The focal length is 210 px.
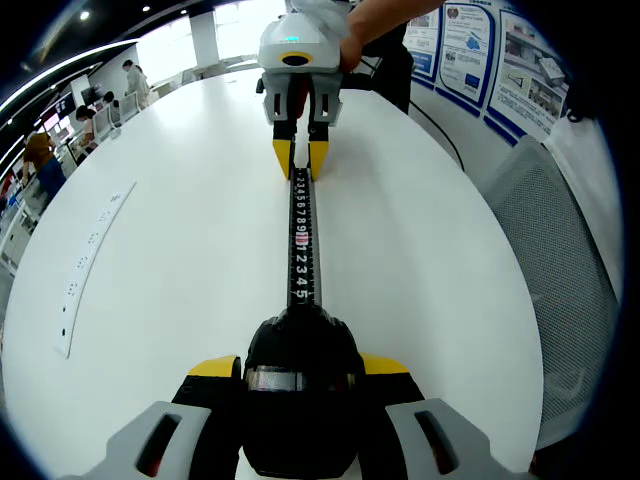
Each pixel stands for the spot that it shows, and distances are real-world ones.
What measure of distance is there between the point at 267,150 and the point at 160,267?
0.220 metres

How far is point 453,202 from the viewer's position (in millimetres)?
231

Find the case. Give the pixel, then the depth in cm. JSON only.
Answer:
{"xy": [301, 414], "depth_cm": 5.4}

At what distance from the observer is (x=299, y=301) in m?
0.150

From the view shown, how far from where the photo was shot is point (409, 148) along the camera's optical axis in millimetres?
308

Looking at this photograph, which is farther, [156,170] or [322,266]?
[156,170]

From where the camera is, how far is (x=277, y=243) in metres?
0.190

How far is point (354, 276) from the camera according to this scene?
17.2 centimetres

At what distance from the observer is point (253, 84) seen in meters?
0.645

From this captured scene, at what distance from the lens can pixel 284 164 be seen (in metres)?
0.225

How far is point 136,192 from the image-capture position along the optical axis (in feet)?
0.817

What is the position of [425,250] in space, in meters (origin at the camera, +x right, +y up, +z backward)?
(0.120, 0.004, -0.187)

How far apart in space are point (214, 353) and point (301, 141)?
308mm

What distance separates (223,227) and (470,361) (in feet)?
0.877

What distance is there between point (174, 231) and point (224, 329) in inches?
5.05

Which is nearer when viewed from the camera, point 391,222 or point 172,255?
point 172,255

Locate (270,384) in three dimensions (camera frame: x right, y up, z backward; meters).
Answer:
(-0.013, -0.048, -0.067)

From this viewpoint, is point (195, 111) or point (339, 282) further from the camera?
point (195, 111)
